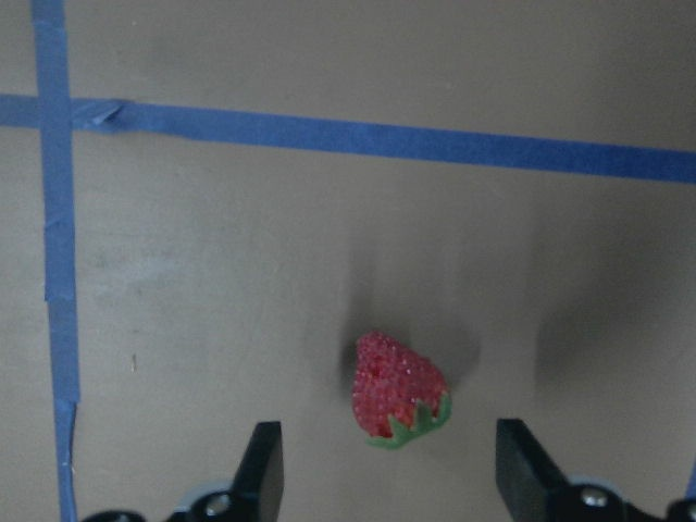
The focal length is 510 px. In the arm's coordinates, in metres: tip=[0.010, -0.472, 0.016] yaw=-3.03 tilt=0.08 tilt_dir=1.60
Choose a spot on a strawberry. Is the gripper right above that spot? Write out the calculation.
Strawberry: at (402, 401)
Where the gripper would land: (387, 444)
Error right in the picture ≈ 0.005 m
Error up in the picture ≈ 0.017 m
Picture right, in the arm's axes = (cos(yaw), sin(yaw)) = (cos(-3.03), sin(-3.03)) = (-0.994, -0.111)
Picture up, in the arm's axes = (-sin(yaw), cos(yaw)) = (0.111, -0.994)
Move = error right × picture right + error up × picture up = 0.005 × (-0.994, -0.111) + 0.017 × (0.111, -0.994) = (-0.003, -0.017) m
New position = tip + move = (0.010, -0.472) + (-0.003, -0.017) = (0.007, -0.489) m
Length of the move = √((-0.003)² + (-0.017)²) = 0.017 m
Lined up (within 0.02 m)? 0.017 < 0.02, so yes
